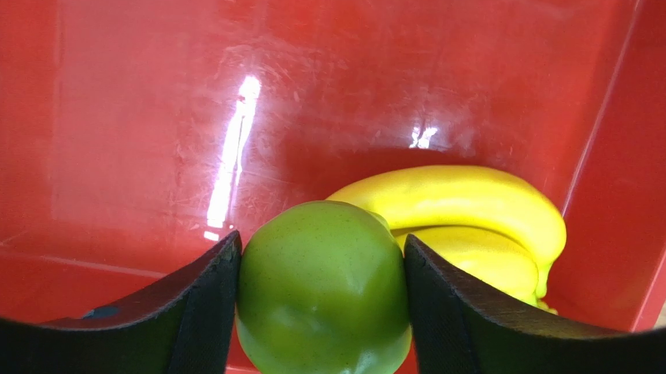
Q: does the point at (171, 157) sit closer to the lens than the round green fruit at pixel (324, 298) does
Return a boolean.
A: false
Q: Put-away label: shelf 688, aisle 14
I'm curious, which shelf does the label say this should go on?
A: Shelf 688
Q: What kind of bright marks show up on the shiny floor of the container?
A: White streaks of reflected light
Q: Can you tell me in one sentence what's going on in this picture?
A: A gripper with two dark fingers has a round green fruit between them, above a red bin with yellow bananas in it.
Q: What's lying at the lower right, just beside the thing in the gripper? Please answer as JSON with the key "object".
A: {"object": "bananas"}
